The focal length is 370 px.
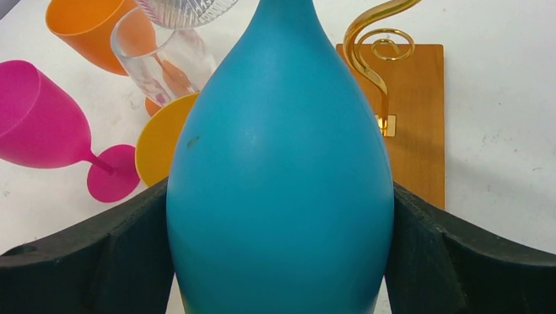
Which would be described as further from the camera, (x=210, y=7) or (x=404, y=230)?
(x=210, y=7)

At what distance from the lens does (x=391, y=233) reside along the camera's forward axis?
0.369 ft

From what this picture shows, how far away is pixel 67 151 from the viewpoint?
33.5 cm

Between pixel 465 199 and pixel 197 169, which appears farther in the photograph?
pixel 465 199

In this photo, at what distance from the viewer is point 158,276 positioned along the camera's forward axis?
118 mm

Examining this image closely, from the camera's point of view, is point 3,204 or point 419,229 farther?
point 3,204

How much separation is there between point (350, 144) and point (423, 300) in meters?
0.047

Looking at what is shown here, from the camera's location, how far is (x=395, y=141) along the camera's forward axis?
0.364m

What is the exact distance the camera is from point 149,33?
289mm

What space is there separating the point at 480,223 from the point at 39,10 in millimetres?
721

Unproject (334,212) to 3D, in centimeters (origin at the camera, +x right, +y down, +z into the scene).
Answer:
(1.4, 1.3, 8.9)

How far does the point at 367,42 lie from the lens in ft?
1.440

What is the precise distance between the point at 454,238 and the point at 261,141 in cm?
4.9

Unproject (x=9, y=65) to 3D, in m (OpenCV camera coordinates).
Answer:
(-0.233, -0.080, 0.316)

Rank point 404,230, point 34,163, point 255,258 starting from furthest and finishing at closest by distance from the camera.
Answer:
point 34,163, point 404,230, point 255,258

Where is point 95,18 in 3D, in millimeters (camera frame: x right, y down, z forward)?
(-184, -141, 366)

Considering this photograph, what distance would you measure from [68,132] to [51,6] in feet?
0.395

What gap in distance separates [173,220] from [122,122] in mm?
415

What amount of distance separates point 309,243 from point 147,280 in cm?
5.2

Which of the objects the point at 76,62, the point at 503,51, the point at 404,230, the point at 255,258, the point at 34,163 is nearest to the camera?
the point at 255,258

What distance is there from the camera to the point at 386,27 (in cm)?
44.3

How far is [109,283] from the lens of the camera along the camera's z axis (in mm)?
86

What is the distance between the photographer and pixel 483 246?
0.078m
